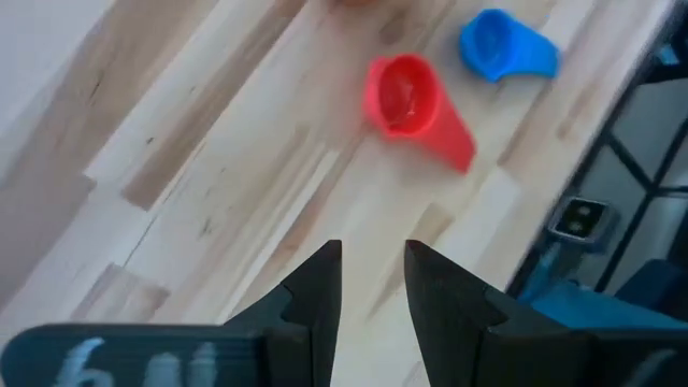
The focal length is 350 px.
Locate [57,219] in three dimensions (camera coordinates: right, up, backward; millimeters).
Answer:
(-180, -14, -215)

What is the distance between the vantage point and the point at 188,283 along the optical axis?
24.7 centimetres

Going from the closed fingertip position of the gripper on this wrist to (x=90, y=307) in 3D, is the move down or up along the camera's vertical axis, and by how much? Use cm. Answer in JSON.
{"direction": "down", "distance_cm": 5.4}

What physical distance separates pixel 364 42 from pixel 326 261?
235 millimetres

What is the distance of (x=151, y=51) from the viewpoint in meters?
0.22

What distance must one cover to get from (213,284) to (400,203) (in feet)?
0.53

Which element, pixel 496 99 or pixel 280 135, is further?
pixel 496 99

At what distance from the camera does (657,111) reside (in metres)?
1.85

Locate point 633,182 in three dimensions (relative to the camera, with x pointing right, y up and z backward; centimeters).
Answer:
(154.0, 7.8, -184.6)

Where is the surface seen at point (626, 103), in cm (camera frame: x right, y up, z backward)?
(32.4, 10.8, -39.9)

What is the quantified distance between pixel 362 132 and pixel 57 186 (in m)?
0.21

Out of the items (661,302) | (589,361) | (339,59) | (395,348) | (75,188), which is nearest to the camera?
(589,361)

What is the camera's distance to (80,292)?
22.3cm

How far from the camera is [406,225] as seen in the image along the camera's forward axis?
0.31 metres

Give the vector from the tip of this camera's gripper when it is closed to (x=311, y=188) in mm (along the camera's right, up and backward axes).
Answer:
(-37, 25, -163)

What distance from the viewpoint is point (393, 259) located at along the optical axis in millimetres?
307

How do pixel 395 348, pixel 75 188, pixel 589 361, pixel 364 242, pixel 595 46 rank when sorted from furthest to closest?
1. pixel 595 46
2. pixel 395 348
3. pixel 364 242
4. pixel 75 188
5. pixel 589 361

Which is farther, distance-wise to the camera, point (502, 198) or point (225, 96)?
point (502, 198)

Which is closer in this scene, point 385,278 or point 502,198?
point 385,278

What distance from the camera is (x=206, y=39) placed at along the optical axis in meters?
0.23

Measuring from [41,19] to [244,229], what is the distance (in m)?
0.17

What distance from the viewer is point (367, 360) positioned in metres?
0.31

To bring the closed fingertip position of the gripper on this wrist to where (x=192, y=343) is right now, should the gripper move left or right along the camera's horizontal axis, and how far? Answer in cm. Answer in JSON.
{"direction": "left", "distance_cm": 2.5}

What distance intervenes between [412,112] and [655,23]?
354 millimetres

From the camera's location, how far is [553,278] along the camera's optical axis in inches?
13.67

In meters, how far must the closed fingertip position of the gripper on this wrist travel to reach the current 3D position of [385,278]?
0.20

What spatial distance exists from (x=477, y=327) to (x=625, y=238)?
235.6 cm
